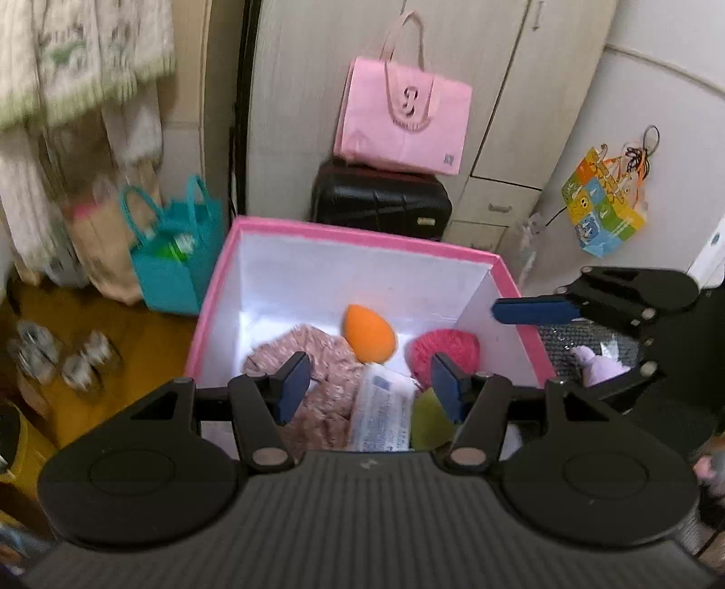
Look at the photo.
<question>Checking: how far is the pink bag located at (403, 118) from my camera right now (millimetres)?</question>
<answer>~761 millimetres</answer>
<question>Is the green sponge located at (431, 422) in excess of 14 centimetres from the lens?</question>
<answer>Yep</answer>
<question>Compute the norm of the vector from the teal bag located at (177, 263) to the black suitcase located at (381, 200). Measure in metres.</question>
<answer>~0.509 metres</answer>
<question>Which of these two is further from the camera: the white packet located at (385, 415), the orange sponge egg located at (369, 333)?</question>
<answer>The orange sponge egg</answer>
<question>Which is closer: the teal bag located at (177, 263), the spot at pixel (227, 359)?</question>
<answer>The spot at pixel (227, 359)</answer>
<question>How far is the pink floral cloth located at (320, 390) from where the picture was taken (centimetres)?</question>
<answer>~22.7 centimetres</answer>
